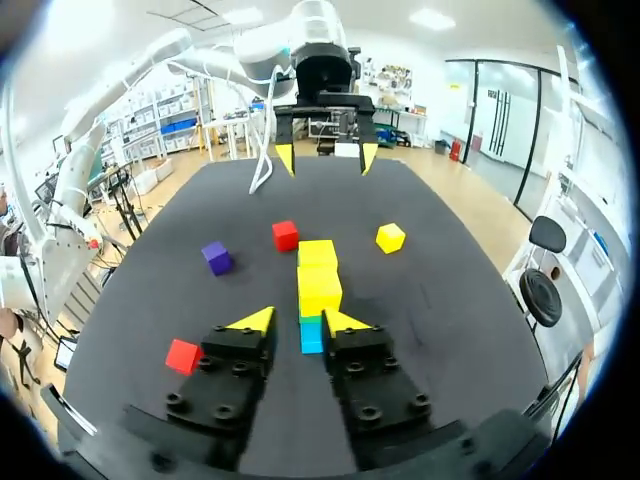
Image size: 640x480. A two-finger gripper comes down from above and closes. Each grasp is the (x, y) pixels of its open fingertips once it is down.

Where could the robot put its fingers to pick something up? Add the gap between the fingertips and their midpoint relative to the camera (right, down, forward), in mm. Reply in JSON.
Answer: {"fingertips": [[370, 245], [405, 238]], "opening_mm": 69, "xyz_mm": [128, 14, 312]}

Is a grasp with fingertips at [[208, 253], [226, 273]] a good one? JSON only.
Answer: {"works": true}

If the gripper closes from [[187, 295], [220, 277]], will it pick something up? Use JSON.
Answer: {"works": false, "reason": "misses"}

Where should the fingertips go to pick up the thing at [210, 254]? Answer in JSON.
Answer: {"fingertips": [[202, 270], [234, 254]]}

